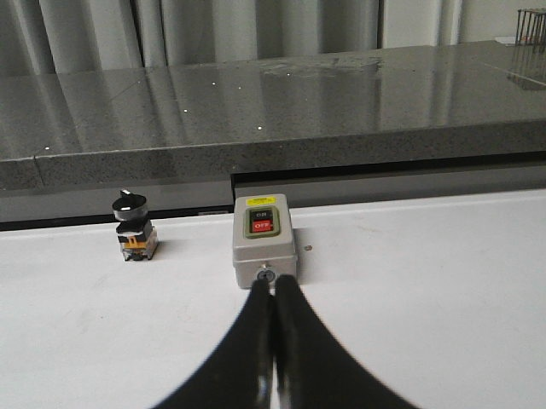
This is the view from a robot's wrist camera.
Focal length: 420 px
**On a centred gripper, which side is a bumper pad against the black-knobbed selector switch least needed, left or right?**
right

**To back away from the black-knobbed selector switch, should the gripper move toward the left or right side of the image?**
right

